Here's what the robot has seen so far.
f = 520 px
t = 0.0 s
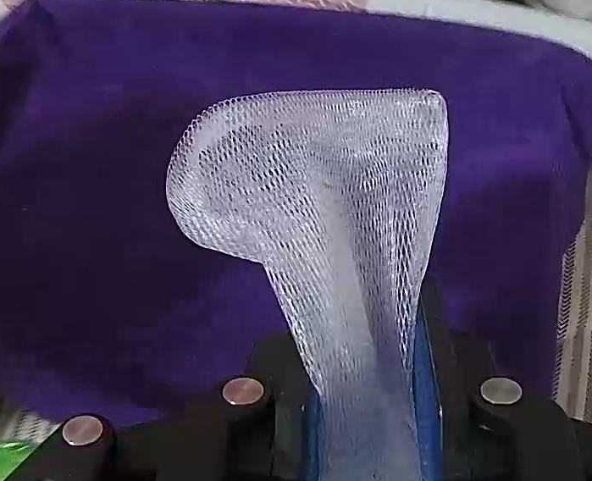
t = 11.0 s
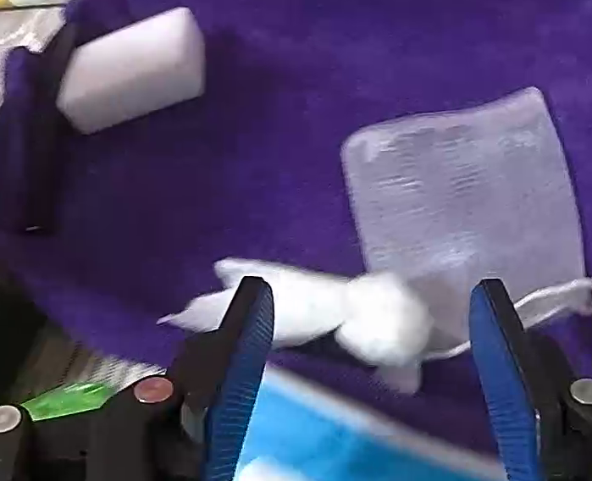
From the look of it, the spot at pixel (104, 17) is 31.6 cm from the camera.
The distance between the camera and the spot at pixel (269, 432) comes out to 13.2 cm.
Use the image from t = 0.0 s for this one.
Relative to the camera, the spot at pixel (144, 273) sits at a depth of 22.4 cm.
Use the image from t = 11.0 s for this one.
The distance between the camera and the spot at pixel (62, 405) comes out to 19.4 cm.
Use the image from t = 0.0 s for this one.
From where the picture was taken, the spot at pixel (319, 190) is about 11.9 cm away.
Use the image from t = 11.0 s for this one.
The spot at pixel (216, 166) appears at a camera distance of 25.1 cm.
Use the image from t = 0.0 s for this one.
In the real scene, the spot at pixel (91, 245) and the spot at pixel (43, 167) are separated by 6.6 cm, point to point.
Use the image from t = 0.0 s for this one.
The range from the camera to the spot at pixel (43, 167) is 26.6 cm.
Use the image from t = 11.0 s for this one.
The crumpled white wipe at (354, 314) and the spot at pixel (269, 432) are 5.4 cm apart.
